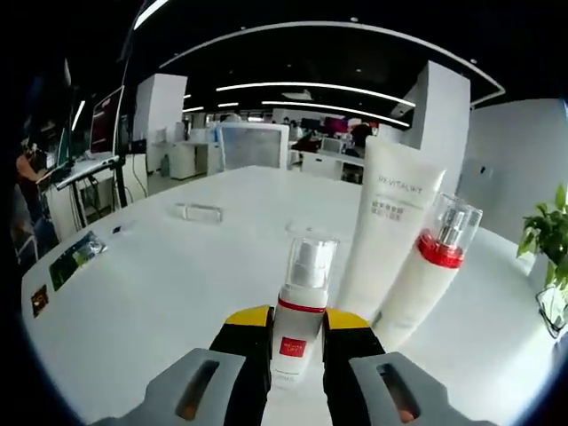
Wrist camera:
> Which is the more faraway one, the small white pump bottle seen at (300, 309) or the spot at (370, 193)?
The spot at (370, 193)
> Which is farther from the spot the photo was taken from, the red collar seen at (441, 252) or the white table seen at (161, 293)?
The white table
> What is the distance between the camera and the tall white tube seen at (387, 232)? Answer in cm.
11.9 centimetres
